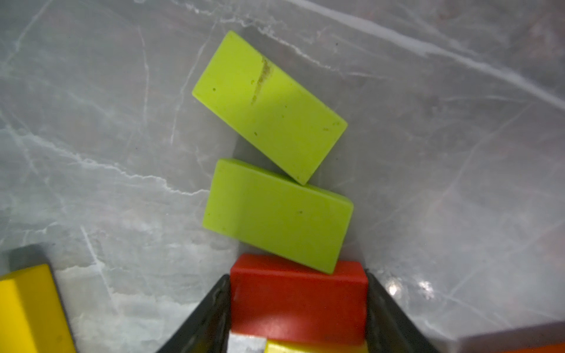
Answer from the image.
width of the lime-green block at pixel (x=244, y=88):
1 in
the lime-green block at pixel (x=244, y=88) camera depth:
3 in
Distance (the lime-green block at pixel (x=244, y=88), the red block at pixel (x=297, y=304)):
3 in
